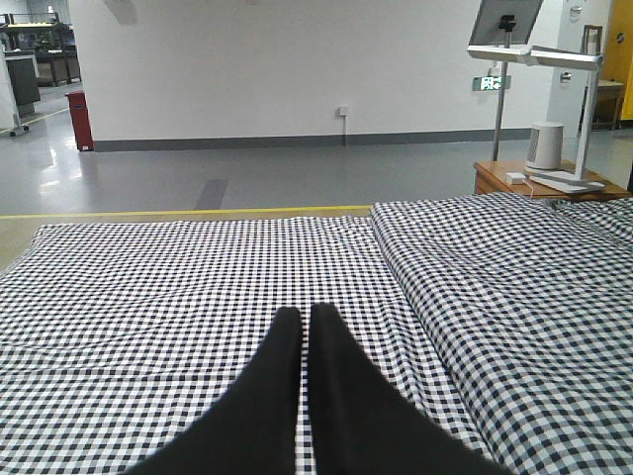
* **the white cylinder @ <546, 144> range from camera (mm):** 1887
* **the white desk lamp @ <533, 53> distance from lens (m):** 1.528
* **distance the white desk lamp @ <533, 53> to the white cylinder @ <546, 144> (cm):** 47.7
